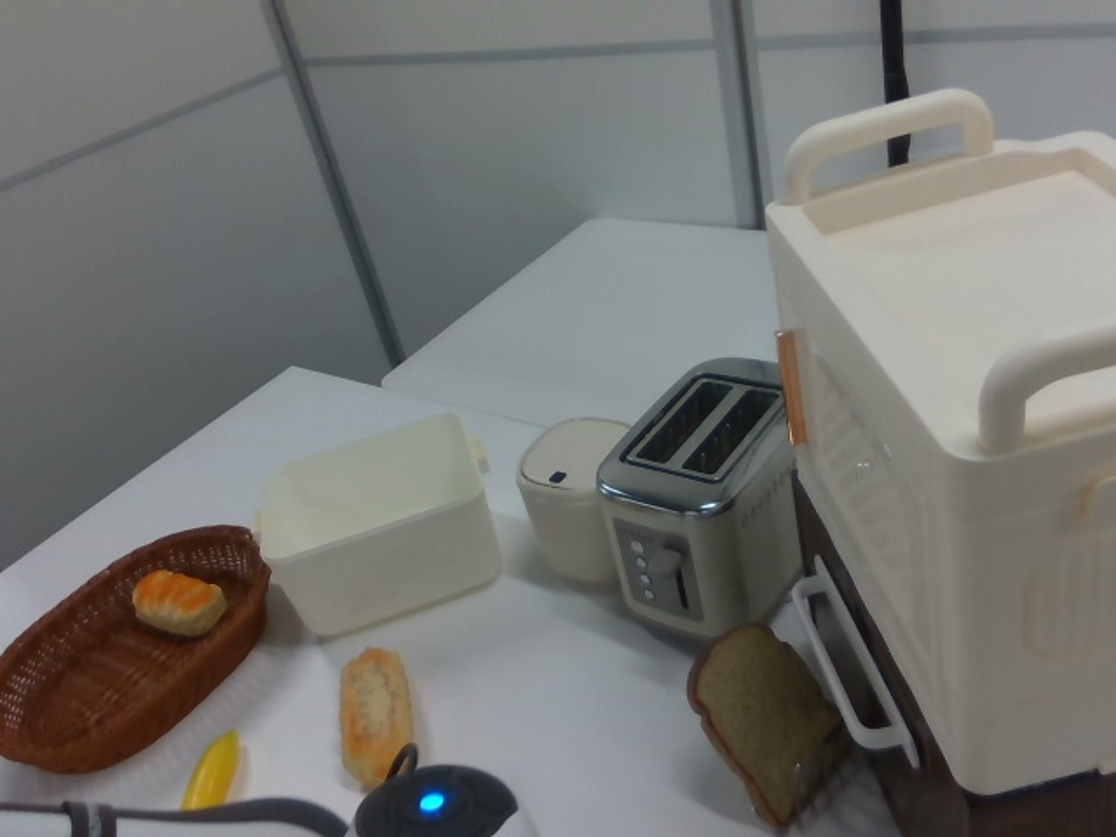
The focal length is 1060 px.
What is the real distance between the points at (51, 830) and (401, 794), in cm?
16.4
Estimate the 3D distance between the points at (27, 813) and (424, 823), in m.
0.192
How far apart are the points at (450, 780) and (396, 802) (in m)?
0.027
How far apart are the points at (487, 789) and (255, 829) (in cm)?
13.6
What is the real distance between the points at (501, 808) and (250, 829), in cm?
14.8
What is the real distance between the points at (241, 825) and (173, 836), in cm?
3.3
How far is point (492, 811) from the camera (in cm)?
46.8
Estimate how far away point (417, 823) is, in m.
0.460
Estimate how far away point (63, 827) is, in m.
0.493
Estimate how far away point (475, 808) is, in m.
0.468
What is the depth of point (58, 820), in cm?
49.5
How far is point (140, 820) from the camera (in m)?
0.522
